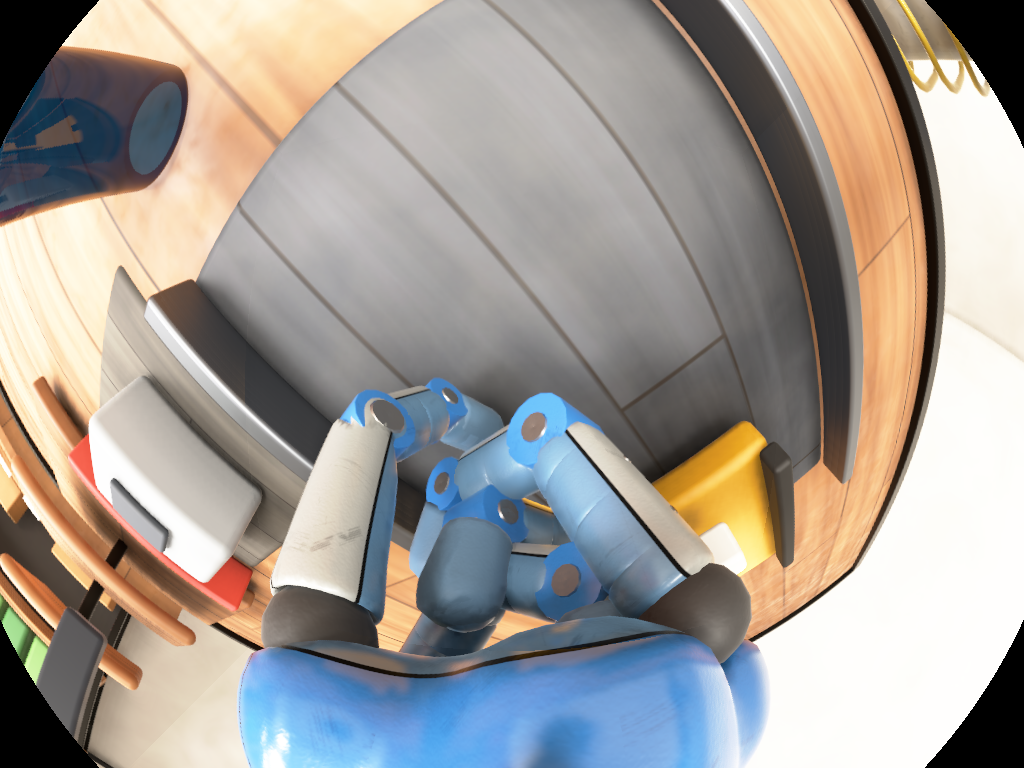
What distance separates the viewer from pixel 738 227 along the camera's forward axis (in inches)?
4.22

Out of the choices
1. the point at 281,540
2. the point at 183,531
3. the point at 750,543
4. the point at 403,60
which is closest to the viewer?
the point at 403,60

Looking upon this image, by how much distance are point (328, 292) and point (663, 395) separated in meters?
0.15

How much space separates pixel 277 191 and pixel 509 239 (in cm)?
9.1

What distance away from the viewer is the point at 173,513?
0.11m

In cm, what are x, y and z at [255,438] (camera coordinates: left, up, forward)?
(10.1, -2.2, 10.6)

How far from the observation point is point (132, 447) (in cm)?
9.9

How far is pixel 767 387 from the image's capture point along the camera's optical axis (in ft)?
0.48

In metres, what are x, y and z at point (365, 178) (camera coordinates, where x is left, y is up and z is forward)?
(0.050, 0.070, 0.094)

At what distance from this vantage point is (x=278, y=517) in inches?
7.40

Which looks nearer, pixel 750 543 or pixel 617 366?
pixel 617 366

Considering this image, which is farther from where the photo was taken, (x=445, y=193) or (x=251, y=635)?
(x=251, y=635)

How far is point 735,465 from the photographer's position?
0.13 metres

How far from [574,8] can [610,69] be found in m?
0.03

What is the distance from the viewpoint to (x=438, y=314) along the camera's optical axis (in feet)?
0.39

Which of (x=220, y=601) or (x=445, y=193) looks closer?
(x=445, y=193)

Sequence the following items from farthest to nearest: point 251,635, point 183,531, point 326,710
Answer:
point 251,635 → point 183,531 → point 326,710

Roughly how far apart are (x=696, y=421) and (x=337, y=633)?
0.551 ft

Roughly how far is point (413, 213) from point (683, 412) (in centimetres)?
14.5

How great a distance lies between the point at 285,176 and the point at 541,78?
0.316ft

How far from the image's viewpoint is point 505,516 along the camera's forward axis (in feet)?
0.25

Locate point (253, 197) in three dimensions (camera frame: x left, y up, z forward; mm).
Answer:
(99, 71, 90)

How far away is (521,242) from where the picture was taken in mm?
110
